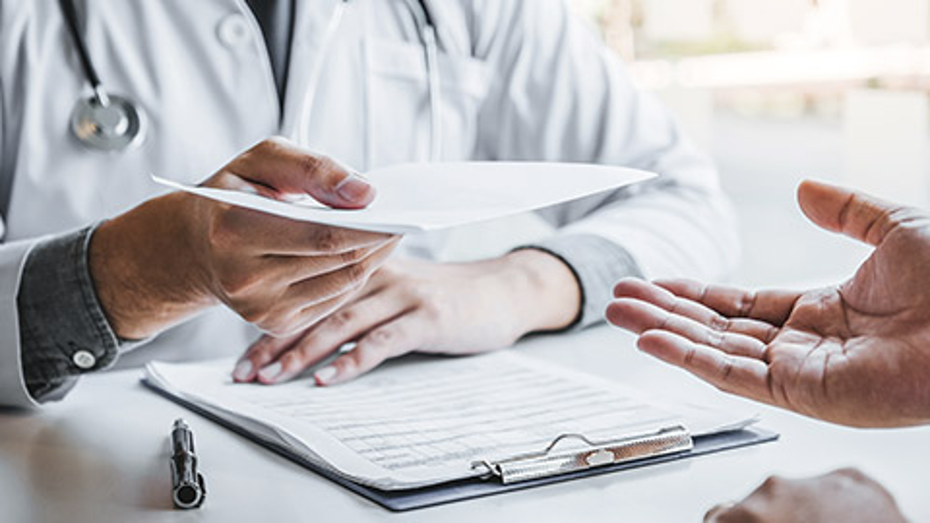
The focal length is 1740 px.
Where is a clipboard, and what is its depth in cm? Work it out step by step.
Position in the image: (520, 467)
Opposite edges: (148, 386), (775, 438)
Size in the image = √((775 - 148)² + (438 - 386)²) = 629 px
Actual size ≈ 32.7 cm
Distance from the camera = focal length · actual size / size in the image = 1740 · 32.7 / 629 = 90.5 cm
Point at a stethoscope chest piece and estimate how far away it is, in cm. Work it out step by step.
Position in the image: (109, 123)
Opposite edges: (72, 119), (144, 128)
Size in the image = √((144 - 72)² + (128 - 119)²) = 73 px
Actual size ≈ 5.0 cm
Distance from the camera = focal length · actual size / size in the image = 1740 · 5.0 / 73 = 119.2 cm
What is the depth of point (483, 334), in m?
1.159
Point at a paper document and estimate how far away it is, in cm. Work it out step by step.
Position in the image: (431, 411)
Opposite edges: (152, 382), (744, 423)
Size in the image = √((744 - 152)² + (423 - 382)²) = 593 px
Actual size ≈ 34.2 cm
Distance from the camera = focal length · actual size / size in the image = 1740 · 34.2 / 593 = 100.4 cm
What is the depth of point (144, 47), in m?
1.233
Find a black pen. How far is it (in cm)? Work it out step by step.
Position in the image: (185, 469)
Opposite edges: (179, 419), (188, 508)
Size in the image = √((188 - 179)² + (508 - 419)²) = 89 px
Actual size ≈ 4.5 cm
Distance from the camera = focal length · actual size / size in the image = 1740 · 4.5 / 89 = 88.0 cm
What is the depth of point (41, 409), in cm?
105.6
